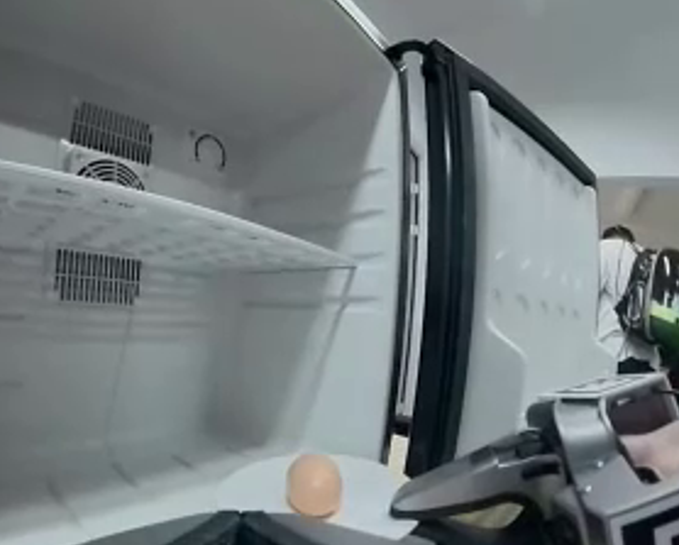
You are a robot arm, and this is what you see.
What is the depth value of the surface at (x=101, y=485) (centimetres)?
about 21.9 centimetres

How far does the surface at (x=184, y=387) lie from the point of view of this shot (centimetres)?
about 37.6 centimetres

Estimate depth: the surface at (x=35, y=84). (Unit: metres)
about 0.247 metres

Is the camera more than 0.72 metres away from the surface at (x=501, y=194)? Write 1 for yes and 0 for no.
0

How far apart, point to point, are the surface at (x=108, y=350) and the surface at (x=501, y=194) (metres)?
about 0.435 metres

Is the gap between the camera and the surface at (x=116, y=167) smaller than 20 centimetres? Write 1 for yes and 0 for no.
0

